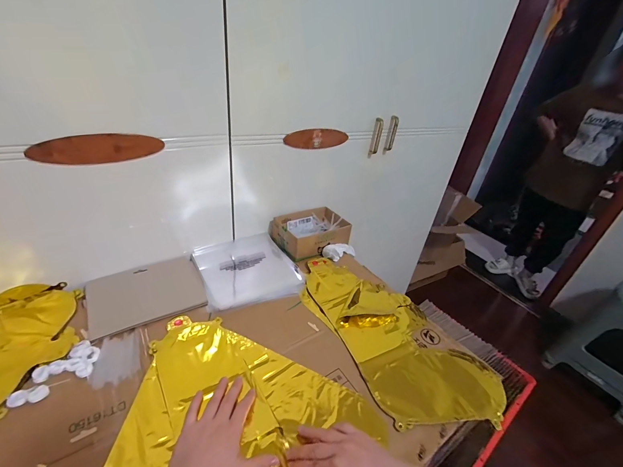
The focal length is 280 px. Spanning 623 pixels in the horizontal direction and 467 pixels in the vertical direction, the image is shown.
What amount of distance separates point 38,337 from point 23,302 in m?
0.109

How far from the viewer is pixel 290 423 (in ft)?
1.357

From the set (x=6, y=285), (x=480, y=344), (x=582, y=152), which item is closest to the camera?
(x=6, y=285)

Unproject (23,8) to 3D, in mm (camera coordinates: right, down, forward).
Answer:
(-490, -383, 485)

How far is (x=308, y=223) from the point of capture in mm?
852

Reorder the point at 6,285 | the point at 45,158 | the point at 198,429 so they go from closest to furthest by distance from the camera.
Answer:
the point at 198,429 < the point at 45,158 < the point at 6,285

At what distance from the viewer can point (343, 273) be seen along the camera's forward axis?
2.333ft

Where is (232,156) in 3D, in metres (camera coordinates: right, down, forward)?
(-0.181, -0.178, 0.654)

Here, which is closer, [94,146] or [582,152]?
[94,146]

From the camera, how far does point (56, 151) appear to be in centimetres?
46.6

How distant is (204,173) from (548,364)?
218.3cm

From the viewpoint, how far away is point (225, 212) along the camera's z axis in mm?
719

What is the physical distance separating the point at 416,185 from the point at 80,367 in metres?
1.294

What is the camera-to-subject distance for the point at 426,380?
500mm

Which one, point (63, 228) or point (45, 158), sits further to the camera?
point (63, 228)

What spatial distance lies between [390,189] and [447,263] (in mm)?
896

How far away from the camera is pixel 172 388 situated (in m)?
0.435

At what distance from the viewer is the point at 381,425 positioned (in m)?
0.427

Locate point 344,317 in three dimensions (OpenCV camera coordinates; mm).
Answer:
(68, 175, 591)

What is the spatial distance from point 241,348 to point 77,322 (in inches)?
11.74

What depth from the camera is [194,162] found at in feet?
2.121

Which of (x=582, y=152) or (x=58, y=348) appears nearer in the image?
(x=58, y=348)

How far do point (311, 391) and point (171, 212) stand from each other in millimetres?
494
